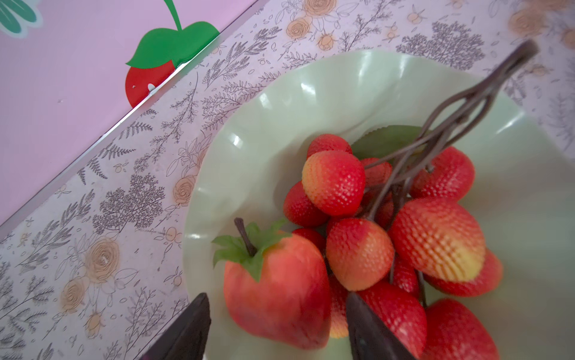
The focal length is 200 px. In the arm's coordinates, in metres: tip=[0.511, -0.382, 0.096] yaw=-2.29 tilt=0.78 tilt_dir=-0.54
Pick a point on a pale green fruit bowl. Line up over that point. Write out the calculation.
Pale green fruit bowl: at (354, 93)
Going straight down, the gripper lands at: (279, 302)
Error right in the picture ≈ 0.051 m
Error up in the picture ≈ 0.123 m
Picture right, in the arm's axes = (cos(yaw), sin(yaw)) = (cos(-2.29), sin(-2.29)) = (-0.659, -0.752)
Picture up, in the arm's axes = (-sin(yaw), cos(yaw)) = (0.752, -0.659)
Move = error right · picture right + error up · picture up = 0.051 · (-0.659, -0.752) + 0.123 · (0.752, -0.659) = (0.059, -0.119) m
Target = tip + move = (0.511, -0.382) + (0.059, -0.119) = (0.570, -0.501) m
Distance to move = √(0.059² + (-0.119)²) = 0.133 m
Lined up to begin with (within 0.02 m)? 0.133 ≥ 0.02, so no
